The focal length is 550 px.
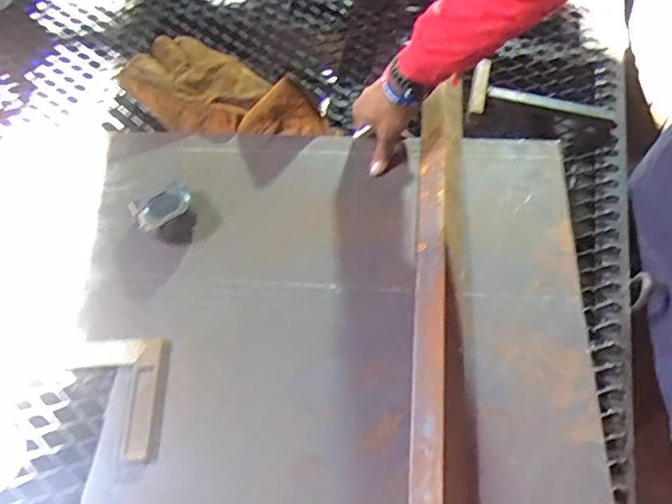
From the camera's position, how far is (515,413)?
0.56m

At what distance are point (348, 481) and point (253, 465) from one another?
97 millimetres

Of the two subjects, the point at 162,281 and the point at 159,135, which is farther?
the point at 159,135

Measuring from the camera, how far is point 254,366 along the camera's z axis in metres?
0.61

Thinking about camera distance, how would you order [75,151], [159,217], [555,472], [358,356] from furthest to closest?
[75,151], [159,217], [358,356], [555,472]

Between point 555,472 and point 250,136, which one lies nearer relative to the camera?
point 555,472

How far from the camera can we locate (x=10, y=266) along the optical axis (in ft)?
3.13

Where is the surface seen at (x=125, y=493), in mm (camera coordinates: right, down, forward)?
(-207, 238, 541)

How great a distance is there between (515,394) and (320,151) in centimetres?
39.4

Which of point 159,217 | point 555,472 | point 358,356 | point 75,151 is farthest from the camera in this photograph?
point 75,151

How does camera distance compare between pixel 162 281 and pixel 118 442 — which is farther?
pixel 162 281

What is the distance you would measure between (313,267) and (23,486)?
382 mm

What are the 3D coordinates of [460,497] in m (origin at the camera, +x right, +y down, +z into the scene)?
(0.115, 0.226, 0.509)

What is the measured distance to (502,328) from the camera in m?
0.61

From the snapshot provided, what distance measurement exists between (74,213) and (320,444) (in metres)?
0.69

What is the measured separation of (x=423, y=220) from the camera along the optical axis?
0.67 metres

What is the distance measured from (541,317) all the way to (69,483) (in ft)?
1.75

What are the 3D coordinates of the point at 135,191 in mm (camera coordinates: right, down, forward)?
(-267, -81, 736)

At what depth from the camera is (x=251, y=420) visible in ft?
1.91

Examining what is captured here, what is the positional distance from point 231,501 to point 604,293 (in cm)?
47.4

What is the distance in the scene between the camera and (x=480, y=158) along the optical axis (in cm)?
71.9

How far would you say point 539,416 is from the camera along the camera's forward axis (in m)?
0.56

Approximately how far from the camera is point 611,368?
601mm
